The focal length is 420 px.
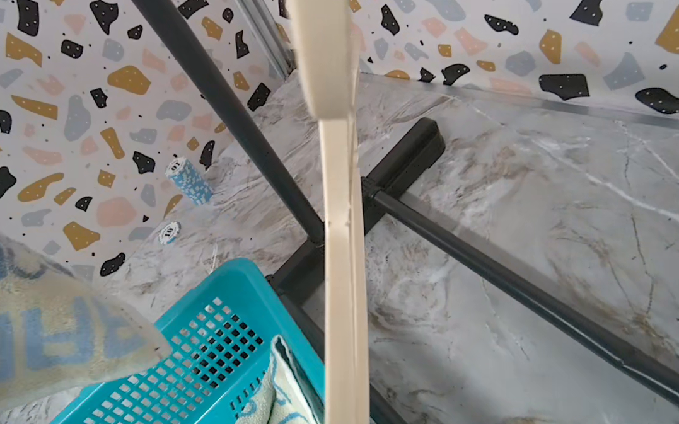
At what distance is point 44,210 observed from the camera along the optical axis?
0.654 meters

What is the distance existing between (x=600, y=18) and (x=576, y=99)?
0.099m

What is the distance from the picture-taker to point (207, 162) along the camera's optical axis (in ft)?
2.688

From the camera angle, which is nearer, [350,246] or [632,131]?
[350,246]

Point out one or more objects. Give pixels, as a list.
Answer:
- beige hanger (336, 180)

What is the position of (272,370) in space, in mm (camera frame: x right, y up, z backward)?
(-61, -135, -380)

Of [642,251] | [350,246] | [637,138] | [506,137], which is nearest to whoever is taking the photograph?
[350,246]

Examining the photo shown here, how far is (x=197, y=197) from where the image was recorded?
677 millimetres

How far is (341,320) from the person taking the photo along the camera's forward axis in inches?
3.80

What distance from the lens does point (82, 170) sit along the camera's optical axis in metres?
0.676

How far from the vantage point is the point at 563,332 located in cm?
35.2

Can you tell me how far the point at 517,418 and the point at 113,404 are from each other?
0.367m

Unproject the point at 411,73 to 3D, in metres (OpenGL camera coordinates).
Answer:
(0.111, 0.198, -0.661)

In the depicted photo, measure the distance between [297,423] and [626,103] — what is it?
0.471 metres

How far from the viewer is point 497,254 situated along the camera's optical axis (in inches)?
16.50

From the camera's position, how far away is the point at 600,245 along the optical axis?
1.257 ft

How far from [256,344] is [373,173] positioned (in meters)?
0.224
